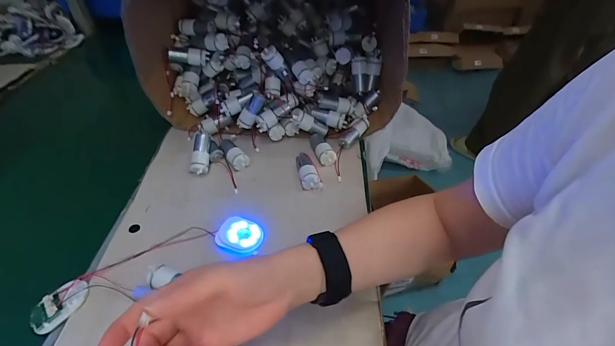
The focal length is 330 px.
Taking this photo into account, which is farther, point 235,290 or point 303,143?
point 303,143

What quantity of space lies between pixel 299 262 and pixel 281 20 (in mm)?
468

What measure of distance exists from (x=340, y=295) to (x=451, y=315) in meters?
0.170

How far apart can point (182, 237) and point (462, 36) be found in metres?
2.430

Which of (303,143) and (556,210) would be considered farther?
(303,143)

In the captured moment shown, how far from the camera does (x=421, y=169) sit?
5.329ft

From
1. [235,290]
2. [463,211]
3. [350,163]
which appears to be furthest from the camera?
[350,163]

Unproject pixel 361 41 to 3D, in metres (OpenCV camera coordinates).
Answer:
(0.097, -0.237, 0.600)

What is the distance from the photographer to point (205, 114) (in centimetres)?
60.6

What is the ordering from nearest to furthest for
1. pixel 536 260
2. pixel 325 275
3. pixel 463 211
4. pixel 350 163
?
pixel 536 260, pixel 325 275, pixel 463 211, pixel 350 163

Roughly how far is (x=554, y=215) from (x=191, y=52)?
53.2 cm

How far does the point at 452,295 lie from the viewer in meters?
0.458

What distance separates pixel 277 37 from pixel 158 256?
0.427 m

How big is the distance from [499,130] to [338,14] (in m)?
1.079

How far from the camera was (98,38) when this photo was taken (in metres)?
0.946

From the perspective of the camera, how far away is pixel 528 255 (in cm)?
20.5

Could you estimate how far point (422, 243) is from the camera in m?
0.329

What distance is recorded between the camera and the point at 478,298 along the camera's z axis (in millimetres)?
222

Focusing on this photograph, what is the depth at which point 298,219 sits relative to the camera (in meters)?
0.456

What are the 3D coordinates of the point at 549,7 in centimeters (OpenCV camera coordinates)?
(79.6, -54.3, 109.4)

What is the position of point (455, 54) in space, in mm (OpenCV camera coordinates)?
(1014, -810, 2276)

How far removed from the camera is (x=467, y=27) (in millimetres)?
2329

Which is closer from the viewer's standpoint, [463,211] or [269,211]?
[463,211]
